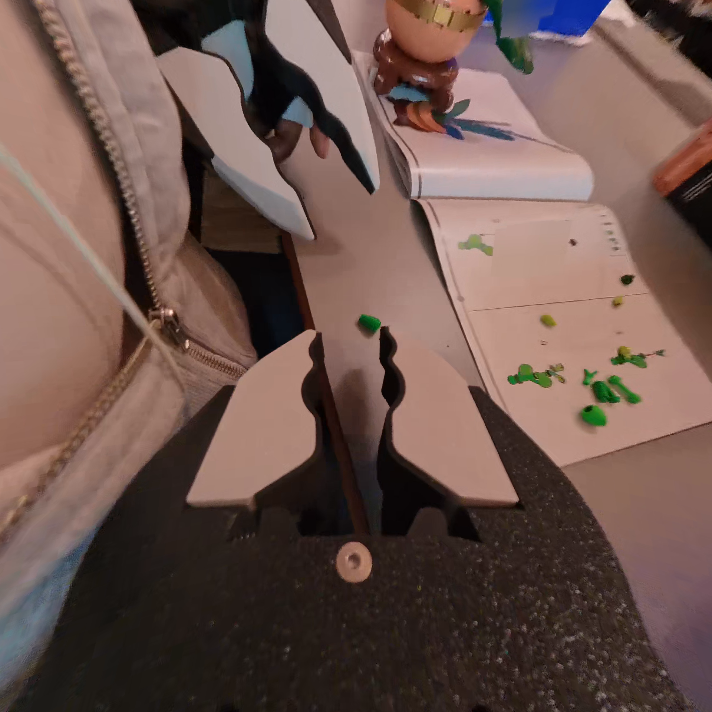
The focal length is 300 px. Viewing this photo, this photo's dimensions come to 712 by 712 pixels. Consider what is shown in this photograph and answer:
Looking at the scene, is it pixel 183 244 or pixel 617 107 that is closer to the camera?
pixel 183 244

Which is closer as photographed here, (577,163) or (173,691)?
(173,691)

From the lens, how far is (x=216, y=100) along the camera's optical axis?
13.2cm

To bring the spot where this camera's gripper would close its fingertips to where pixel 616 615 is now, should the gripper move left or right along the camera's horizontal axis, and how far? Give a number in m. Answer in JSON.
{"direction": "right", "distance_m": 0.042}

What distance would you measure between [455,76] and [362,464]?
1.095 ft

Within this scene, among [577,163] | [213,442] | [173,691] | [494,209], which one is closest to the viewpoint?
[173,691]

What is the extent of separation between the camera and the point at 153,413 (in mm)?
109

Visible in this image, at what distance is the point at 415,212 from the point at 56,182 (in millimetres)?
191

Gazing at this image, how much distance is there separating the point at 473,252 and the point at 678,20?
2197 millimetres

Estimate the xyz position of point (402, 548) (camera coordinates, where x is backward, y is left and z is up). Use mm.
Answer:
(-51, -8, -33)

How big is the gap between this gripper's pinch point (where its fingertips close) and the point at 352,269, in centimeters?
5.7

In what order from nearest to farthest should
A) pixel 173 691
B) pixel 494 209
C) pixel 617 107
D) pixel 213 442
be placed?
pixel 173 691, pixel 213 442, pixel 494 209, pixel 617 107

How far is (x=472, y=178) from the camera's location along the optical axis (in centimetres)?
23.0

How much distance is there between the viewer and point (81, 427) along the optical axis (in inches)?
3.54

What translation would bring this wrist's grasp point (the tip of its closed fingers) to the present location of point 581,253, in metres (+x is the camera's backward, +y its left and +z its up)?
(-0.088, -0.176, 0.069)

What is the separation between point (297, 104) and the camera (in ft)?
0.548

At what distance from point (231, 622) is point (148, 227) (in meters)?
0.130

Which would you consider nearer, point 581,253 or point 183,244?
point 183,244

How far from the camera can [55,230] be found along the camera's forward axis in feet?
0.258

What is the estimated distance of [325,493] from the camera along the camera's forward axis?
13.7cm

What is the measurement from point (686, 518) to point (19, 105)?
12.26 inches

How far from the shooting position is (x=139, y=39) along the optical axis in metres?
0.098

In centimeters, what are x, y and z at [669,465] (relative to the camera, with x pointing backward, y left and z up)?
(-17.2, -18.0, -6.3)

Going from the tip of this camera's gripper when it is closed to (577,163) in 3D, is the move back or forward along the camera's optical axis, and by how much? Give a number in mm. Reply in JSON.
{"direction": "forward", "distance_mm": 119}

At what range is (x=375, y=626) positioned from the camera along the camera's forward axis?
0.043 meters

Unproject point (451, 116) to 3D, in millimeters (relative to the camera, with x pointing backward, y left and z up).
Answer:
(-279, -89, 224)

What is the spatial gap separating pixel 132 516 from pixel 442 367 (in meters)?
0.089
